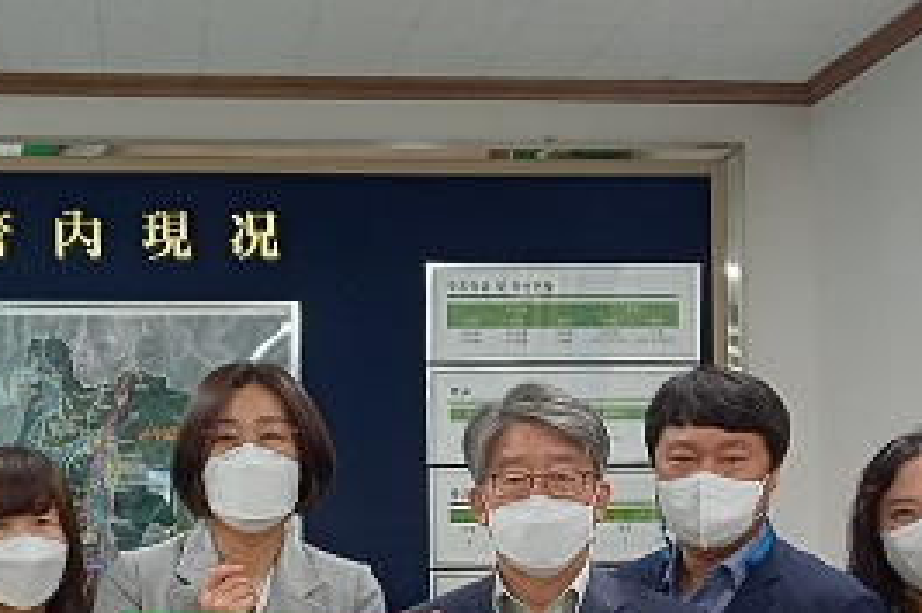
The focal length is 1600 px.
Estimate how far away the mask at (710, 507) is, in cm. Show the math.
Opposite edges: (656, 496), (763, 496)
True span ~ 14.9 cm
Span in pixels = 763 - 656 = 107 px
Distance = focal length * true span / span in pixels = 1600 * 14.9 / 107 = 222.8 cm
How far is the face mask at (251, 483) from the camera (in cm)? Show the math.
Opposite edges: (202, 480), (300, 480)
True span ~ 13.8 cm
Span in pixels = 300 - 202 = 98 px
Distance = focal length * true span / span in pixels = 1600 * 13.8 / 98 = 225.3 cm
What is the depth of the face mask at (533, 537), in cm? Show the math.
Opposite edges: (488, 532), (594, 532)
True span ~ 14.0 cm
Span in pixels = 594 - 488 = 106 px
Distance = focal length * true span / span in pixels = 1600 * 14.0 / 106 = 211.3 cm
